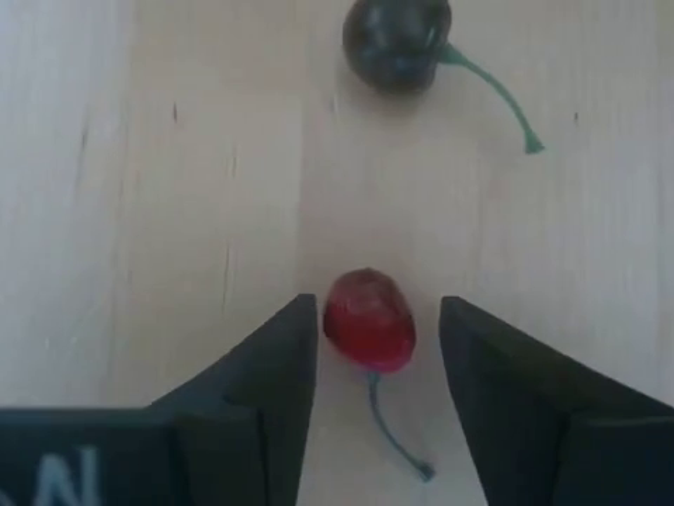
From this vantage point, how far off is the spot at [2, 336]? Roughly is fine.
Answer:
about 0.12 meters
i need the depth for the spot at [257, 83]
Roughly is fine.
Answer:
about 0.12 meters
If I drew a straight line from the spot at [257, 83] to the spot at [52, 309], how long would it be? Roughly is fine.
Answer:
about 0.08 meters
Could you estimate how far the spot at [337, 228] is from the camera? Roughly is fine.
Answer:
about 0.12 meters
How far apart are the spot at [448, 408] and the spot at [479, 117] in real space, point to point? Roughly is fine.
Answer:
about 0.08 meters
